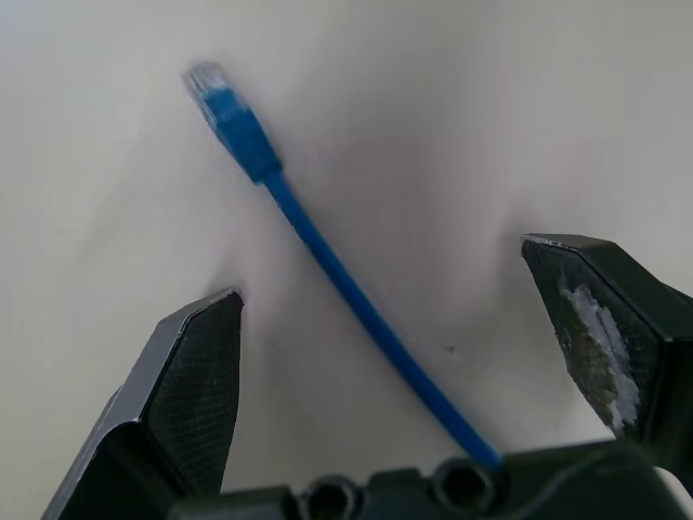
the surface at 355,325–the surface at 338,75 distance: 0.064m
camera range to the surface at 386,356: 0.103m
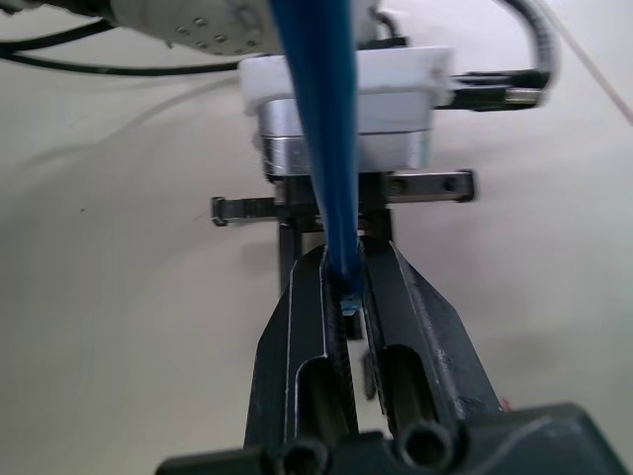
the surface at 89,154–the surface at 181,84 distance: 0.075m
camera range to the surface at 320,369: 0.064m
